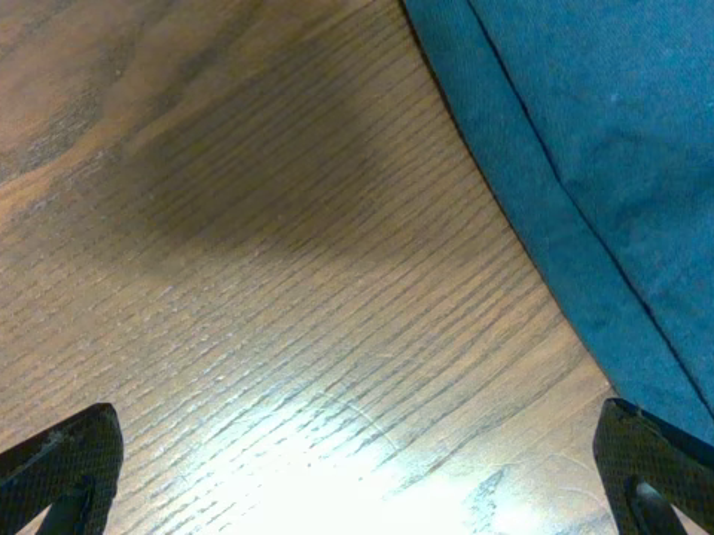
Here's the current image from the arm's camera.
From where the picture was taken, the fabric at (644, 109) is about 7.1 inches away.
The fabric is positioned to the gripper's right.
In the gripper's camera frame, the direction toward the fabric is up.
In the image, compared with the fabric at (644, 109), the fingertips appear lower.
